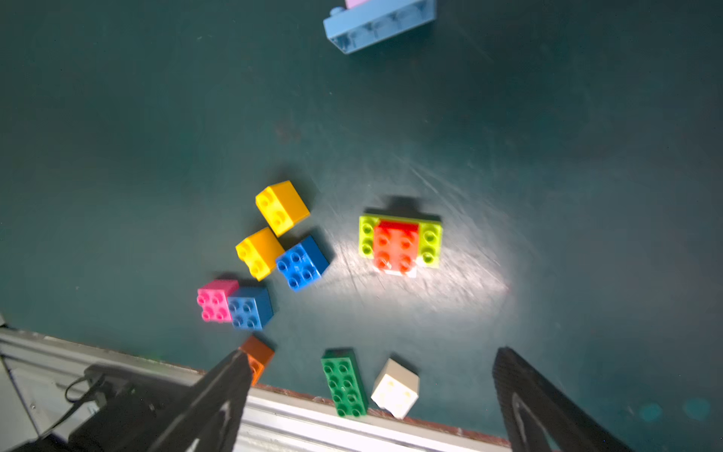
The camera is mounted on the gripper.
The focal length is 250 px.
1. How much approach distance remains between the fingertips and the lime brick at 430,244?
around 10.8 cm
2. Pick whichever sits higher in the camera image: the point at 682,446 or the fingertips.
the fingertips
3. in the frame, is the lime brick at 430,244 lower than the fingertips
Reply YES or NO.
NO
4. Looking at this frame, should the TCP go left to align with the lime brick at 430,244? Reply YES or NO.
NO
